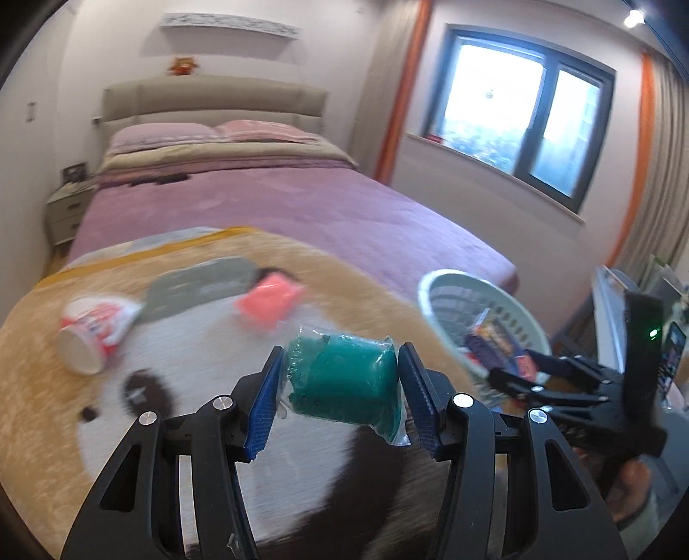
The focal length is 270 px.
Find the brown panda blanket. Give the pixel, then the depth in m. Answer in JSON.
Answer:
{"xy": [172, 387], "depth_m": 0.162}

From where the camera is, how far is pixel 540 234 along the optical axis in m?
1.470

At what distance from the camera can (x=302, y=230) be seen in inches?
33.38

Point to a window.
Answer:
(529, 120)

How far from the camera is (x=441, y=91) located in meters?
1.811

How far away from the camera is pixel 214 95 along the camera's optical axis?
4.586 feet

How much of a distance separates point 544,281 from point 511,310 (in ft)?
5.000

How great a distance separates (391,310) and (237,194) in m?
0.958

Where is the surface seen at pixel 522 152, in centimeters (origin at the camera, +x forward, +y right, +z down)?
(148.4, 133.1, -100.4)

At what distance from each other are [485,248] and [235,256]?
4.063 feet

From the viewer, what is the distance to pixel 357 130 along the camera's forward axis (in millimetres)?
2422

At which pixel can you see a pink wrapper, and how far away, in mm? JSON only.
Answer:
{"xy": [269, 301], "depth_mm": 233}

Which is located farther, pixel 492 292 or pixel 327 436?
pixel 492 292

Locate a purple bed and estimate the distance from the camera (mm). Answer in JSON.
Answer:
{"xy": [280, 202], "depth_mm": 1007}

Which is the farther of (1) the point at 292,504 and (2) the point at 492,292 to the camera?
(2) the point at 492,292

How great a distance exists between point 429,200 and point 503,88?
1.237 m

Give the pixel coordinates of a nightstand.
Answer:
(64,211)

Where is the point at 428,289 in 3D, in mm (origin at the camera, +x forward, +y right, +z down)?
(393, 127, 6)

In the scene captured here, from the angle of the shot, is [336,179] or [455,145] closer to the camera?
[336,179]

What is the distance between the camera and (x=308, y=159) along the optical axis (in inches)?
63.03

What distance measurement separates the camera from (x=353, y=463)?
0.513ft

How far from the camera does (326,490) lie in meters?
0.137
